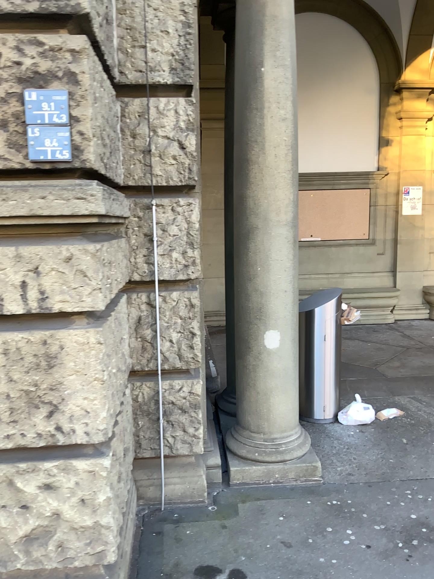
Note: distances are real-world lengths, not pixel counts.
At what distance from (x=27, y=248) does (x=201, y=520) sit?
1.76m

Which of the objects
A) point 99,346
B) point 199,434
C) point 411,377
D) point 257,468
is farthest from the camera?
point 411,377

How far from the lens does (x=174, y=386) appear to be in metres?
2.70

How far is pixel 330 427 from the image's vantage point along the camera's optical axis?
3693 millimetres

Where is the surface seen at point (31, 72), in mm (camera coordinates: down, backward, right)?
(-713, -1626, -624)

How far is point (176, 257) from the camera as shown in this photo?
103 inches

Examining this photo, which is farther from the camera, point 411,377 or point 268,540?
point 411,377

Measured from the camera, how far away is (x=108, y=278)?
1.77 metres

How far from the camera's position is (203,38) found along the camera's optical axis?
11.7 feet

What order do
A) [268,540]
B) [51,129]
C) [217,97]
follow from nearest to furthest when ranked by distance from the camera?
[51,129] → [268,540] → [217,97]

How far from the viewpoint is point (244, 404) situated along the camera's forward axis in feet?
10.0

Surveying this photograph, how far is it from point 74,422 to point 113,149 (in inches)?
50.8

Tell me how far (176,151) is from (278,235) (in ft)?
2.62

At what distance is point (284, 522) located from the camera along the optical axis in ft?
8.44

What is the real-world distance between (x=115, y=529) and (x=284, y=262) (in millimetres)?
1710

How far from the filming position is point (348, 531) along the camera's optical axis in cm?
250

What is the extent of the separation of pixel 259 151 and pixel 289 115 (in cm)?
29

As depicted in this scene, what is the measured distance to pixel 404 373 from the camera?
474 centimetres

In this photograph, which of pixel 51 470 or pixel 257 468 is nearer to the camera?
pixel 51 470

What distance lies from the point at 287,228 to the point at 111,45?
1.38 m

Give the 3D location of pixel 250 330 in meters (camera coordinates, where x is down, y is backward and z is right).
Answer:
(0.29, -2.98, 0.22)

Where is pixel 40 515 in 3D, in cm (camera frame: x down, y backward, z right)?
(89, -185, -67)

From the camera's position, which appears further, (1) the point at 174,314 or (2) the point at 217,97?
(2) the point at 217,97
